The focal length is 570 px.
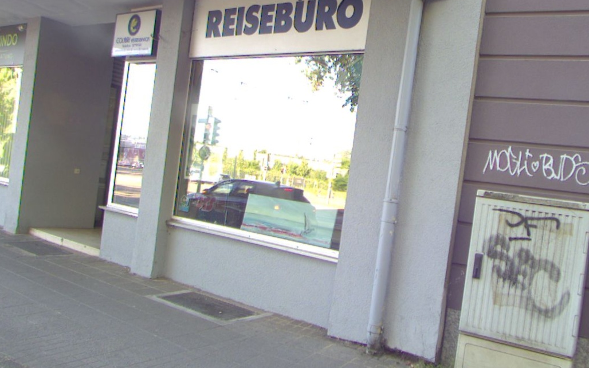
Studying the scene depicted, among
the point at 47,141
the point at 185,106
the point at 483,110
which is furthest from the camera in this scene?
the point at 47,141

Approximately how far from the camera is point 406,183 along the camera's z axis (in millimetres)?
4512

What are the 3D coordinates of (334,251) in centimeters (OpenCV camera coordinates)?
(40, 63, 546)

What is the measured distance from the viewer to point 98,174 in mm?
9688

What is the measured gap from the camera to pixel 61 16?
27.9 ft

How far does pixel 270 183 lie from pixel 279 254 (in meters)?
5.07

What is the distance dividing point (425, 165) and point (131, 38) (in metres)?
4.42

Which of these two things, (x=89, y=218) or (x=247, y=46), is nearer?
(x=247, y=46)

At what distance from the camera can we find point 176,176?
6.70 m

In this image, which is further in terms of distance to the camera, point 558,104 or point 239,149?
point 239,149

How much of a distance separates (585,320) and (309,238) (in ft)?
8.63

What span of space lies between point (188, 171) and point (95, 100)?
3.67 meters

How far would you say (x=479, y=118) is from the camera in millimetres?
4248

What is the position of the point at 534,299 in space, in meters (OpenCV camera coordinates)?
(1.60, 0.74, 3.64)

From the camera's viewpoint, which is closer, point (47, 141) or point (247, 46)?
point (247, 46)

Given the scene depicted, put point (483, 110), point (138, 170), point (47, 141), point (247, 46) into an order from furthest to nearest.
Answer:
1. point (47, 141)
2. point (138, 170)
3. point (247, 46)
4. point (483, 110)

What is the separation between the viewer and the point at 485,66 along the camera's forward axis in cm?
422

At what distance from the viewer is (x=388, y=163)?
15.2ft

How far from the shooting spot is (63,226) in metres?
9.32

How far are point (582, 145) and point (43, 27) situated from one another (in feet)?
25.8

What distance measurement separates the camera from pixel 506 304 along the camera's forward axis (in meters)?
3.75

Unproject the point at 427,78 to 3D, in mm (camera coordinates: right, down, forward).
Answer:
(1066, -817, 4486)

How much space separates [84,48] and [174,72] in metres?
3.47
